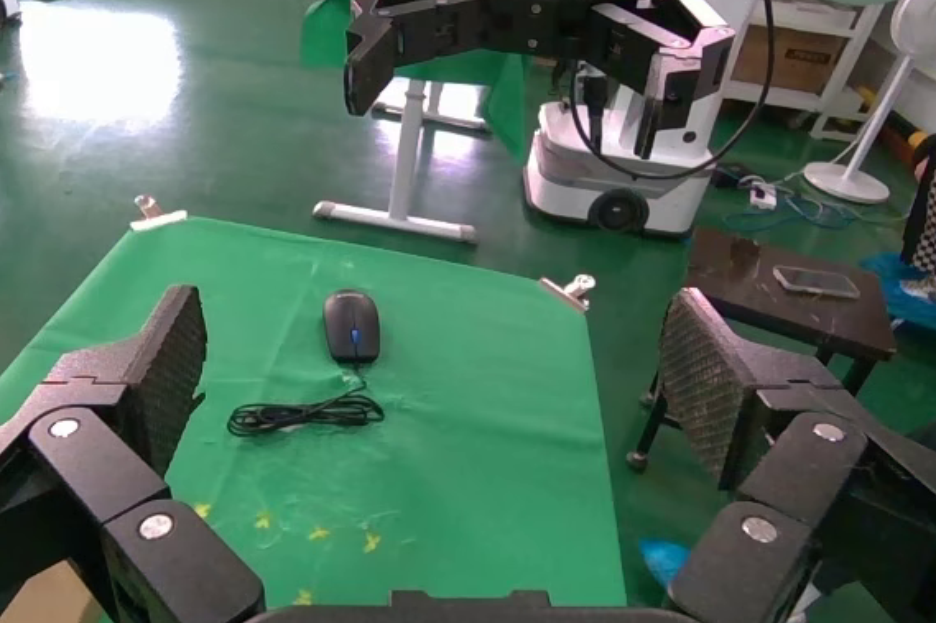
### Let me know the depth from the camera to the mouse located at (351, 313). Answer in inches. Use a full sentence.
The distance between the lens and the mouse located at (351, 313) is 30 in.

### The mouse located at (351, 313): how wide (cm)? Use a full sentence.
For the mouse located at (351, 313), the width is 5 cm.

